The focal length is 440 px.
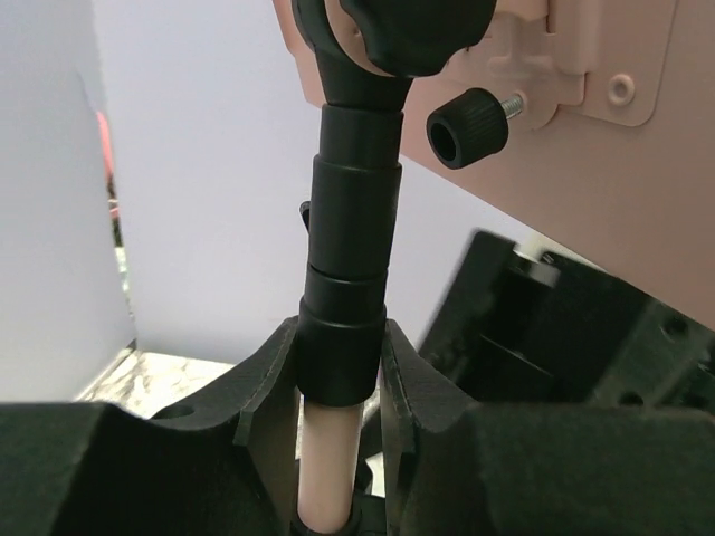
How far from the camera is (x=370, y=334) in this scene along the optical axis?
0.401ft

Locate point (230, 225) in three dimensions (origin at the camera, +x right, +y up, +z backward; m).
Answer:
(-0.208, 0.077, -0.698)

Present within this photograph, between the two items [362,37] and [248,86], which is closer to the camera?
[362,37]

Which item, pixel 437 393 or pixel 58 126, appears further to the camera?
pixel 58 126

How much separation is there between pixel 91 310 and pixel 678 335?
2.464 ft

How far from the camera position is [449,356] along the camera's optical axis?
0.195 meters

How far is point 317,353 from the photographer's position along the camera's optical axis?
12.2 centimetres

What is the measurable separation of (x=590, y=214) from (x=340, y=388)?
86 mm

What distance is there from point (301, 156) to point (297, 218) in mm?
94

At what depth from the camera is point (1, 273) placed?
1.679 feet

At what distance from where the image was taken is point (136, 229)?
72.0 cm

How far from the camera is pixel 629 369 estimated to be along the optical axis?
163mm

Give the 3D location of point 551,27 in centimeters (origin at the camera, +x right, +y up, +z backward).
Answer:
(4.6, 5.9, -10.5)

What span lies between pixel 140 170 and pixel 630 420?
761mm

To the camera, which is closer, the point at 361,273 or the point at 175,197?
the point at 361,273

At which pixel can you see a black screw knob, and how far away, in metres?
(468, 125), 0.118 metres

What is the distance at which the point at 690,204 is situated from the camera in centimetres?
9.7

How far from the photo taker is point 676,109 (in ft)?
0.297

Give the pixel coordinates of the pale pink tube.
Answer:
[330,457]
